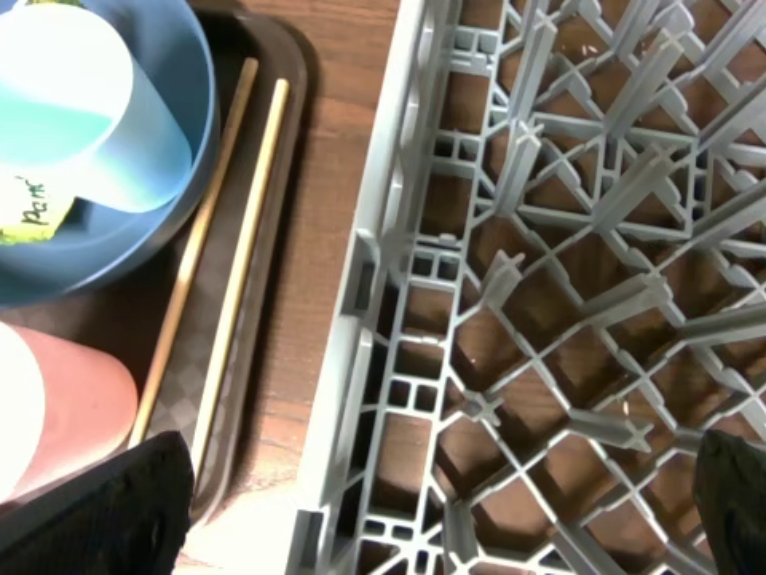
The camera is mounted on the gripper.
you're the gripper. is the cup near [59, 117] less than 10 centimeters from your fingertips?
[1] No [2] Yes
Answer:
1
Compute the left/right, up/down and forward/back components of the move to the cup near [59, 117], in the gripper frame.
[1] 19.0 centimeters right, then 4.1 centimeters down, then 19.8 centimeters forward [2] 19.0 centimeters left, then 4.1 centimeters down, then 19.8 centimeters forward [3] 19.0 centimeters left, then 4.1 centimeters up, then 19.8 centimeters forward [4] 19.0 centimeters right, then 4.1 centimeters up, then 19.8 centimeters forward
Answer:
3
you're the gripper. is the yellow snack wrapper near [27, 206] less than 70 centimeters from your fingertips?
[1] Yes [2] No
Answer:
1
